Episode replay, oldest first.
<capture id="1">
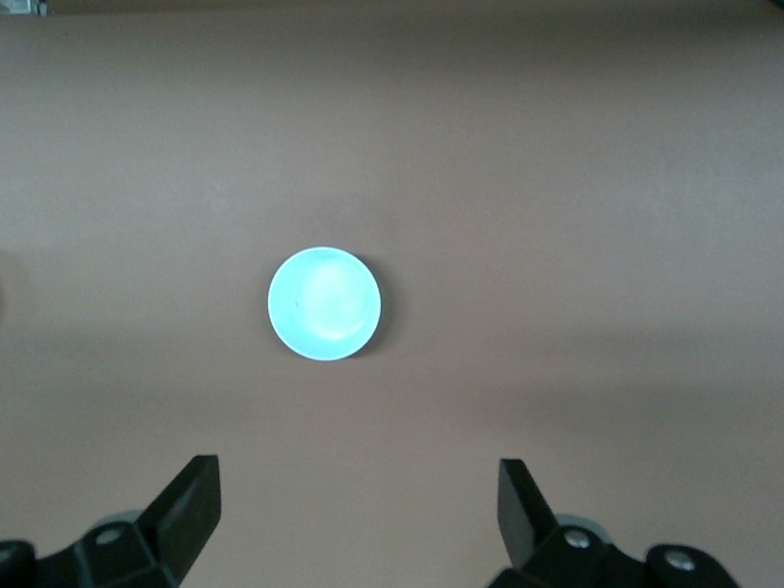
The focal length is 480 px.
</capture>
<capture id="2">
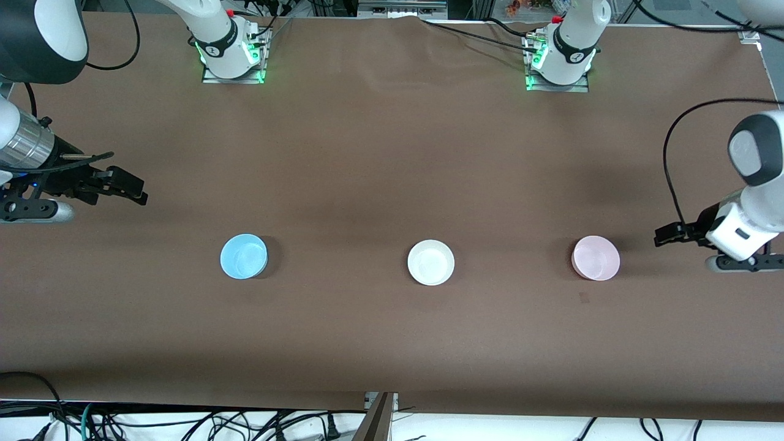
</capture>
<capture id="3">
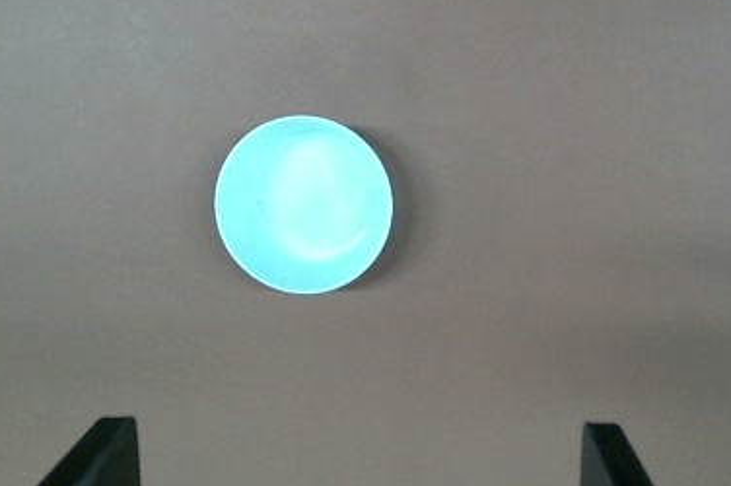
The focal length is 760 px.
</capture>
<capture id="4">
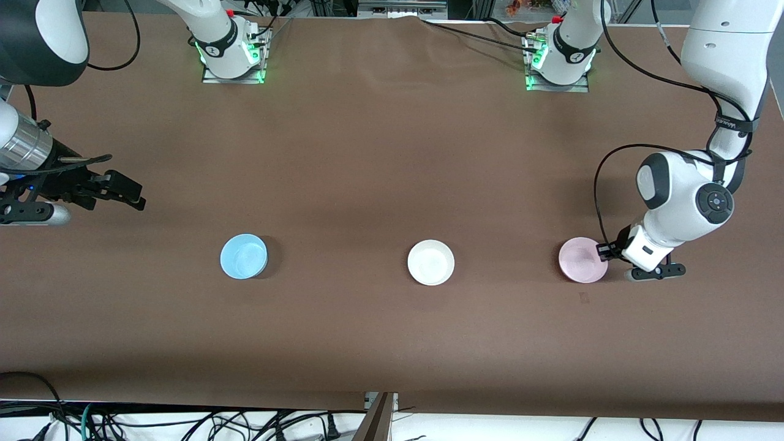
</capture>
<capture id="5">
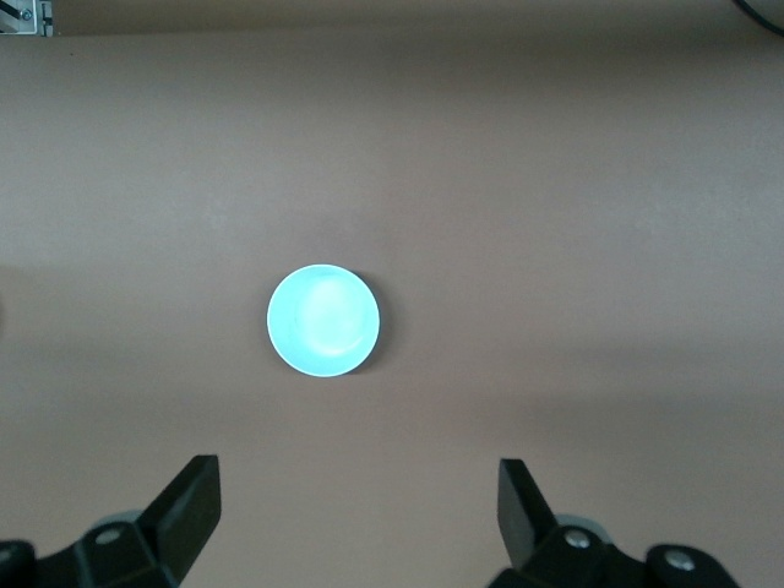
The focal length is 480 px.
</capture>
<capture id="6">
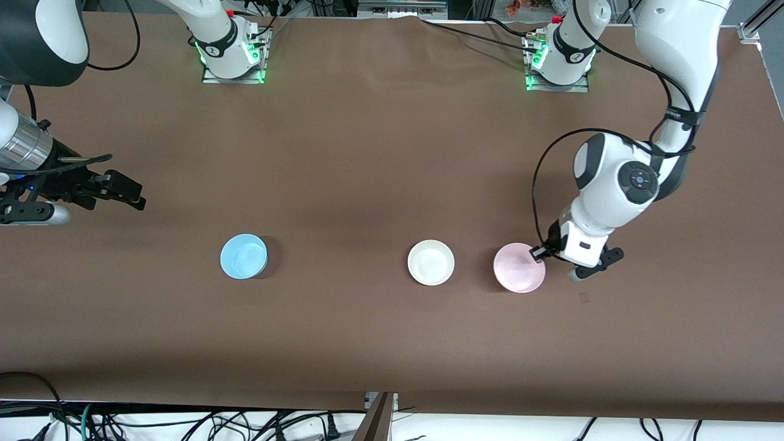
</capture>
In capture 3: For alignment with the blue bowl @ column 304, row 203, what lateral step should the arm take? Left 2.6 in.
